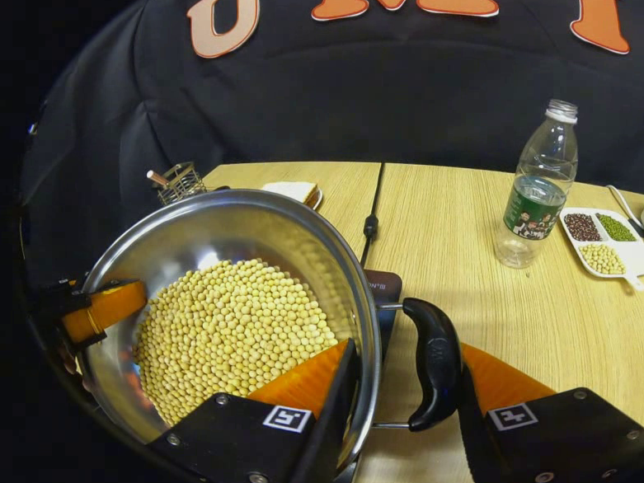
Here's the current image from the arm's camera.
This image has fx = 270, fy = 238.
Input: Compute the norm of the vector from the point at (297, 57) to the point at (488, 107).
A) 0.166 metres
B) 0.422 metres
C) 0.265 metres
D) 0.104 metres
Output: B
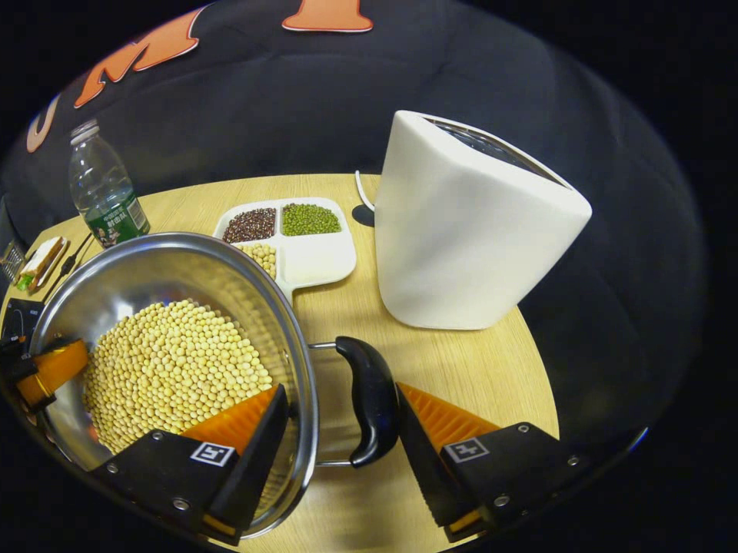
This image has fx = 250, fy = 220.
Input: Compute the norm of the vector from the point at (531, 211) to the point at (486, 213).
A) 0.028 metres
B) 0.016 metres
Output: A
